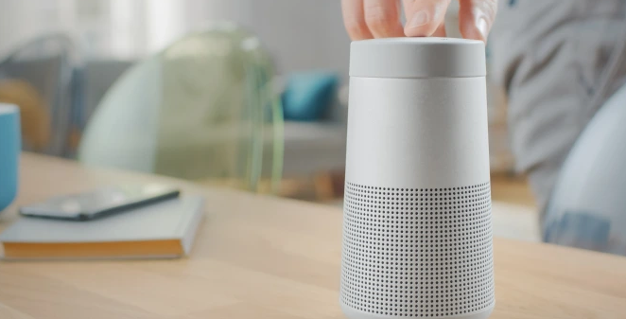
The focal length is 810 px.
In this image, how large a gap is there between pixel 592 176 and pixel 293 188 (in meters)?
3.91

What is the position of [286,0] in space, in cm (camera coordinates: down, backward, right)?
(-124, -628, -20)

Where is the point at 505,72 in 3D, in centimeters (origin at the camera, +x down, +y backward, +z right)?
(-15, -134, 32)

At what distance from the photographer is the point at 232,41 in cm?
127

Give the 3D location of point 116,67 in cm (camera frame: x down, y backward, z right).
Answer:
(-52, -466, -112)

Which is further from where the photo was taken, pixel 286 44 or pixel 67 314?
pixel 286 44

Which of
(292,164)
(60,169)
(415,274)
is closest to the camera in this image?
(415,274)

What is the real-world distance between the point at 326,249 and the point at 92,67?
4200mm

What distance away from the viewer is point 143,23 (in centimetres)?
575

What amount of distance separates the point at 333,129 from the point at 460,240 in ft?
12.8

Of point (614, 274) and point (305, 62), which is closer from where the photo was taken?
point (614, 274)

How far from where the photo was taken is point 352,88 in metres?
0.43

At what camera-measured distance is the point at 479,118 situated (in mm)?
418

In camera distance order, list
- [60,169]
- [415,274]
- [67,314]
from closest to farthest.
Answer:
[415,274], [67,314], [60,169]

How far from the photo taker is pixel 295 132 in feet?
13.8

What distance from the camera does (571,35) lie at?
120 cm

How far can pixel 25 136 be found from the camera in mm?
1742

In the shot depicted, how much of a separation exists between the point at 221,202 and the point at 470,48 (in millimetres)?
467

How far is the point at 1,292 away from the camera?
533mm

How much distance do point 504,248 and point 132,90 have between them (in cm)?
75

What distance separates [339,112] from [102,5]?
85.0 inches

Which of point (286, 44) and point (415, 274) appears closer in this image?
point (415, 274)

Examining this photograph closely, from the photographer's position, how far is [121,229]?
2.09 feet
